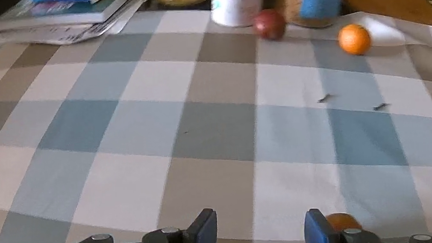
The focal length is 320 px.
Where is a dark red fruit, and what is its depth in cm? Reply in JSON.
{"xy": [269, 24], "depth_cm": 33.9}
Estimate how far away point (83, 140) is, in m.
0.240
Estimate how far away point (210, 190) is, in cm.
21.9
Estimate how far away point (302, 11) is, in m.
0.369
